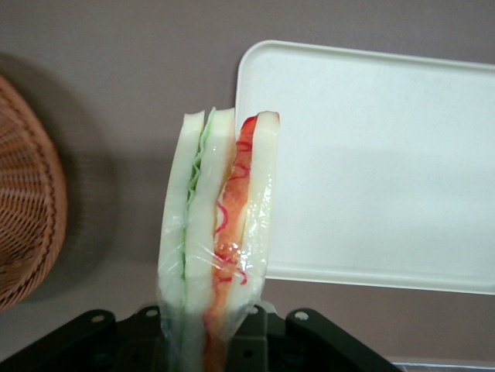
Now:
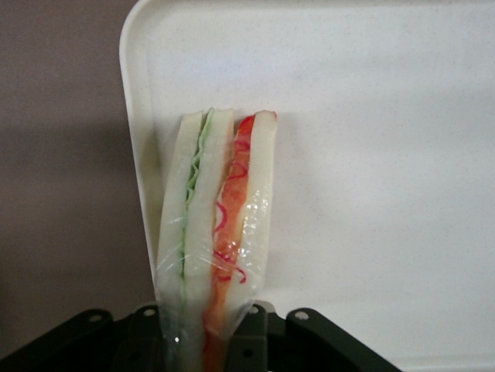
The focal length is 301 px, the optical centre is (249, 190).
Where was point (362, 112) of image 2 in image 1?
[354, 115]
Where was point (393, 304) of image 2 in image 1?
[361, 232]
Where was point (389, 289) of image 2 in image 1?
[360, 221]
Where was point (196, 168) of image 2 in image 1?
moved
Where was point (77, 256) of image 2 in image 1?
hidden
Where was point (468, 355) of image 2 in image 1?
[402, 272]
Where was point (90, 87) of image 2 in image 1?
[216, 82]
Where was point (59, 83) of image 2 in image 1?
[201, 78]
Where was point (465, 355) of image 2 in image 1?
[401, 272]
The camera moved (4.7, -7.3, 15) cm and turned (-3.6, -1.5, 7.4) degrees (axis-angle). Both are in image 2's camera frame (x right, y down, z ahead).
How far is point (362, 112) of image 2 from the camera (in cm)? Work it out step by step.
Same point in image 1: (354, 115)
Lens distortion: small
With the camera's turn undone = (354, 115) rotated by (3.6, 1.5, -7.4) degrees = (353, 80)
Disparity in y = 80 - 112 = -32 px
Pixels from centre = 80 - 190 = -110 px
Depth = (focal length * move down - pixels from centre * move ahead) / disparity = (301 * (-7.3) - (-110) * 15) / (-32) = (-2197.3 - (-1650)) / (-32) = -547.3 / (-32) = 17.1 cm
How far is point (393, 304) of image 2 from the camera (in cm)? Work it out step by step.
Same point in image 1: (361, 232)
Lens distortion: small
With the camera's turn undone = (361, 232) rotated by (3.6, 1.5, -7.4) degrees = (373, 198)
Disparity in y = 198 - 304 = -106 px
Pixels from centre = 198 - 190 = 8 px
Depth = (focal length * move down - pixels from centre * move ahead) / disparity = (301 * (-7.3) - 8 * 15) / (-106) = (-2197.3 - 120) / (-106) = -2317.3 / (-106) = 21.9 cm
